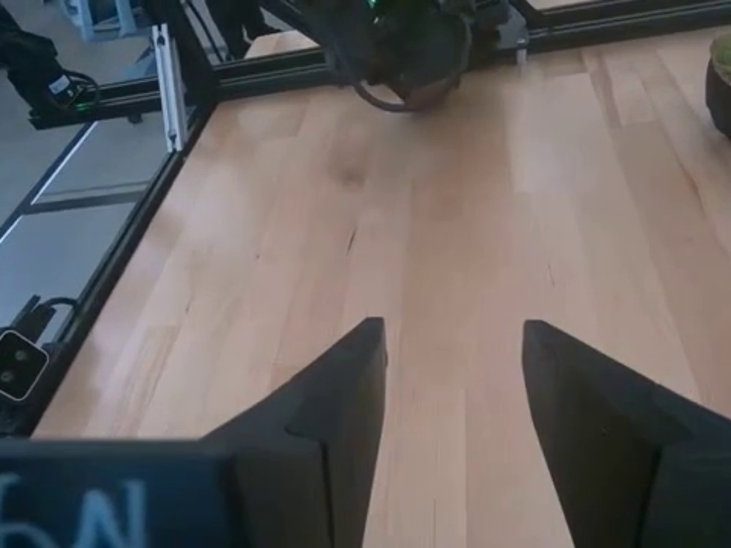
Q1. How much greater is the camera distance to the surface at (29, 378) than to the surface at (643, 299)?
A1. 2.5 in.

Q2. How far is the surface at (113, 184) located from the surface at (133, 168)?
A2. 4.4 in.

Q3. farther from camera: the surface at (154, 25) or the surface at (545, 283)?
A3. The surface at (154, 25).

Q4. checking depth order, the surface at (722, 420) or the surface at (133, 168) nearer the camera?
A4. The surface at (722, 420).

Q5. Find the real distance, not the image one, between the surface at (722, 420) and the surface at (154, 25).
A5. 26.7 in.

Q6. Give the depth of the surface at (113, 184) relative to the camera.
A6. 84.5 in.

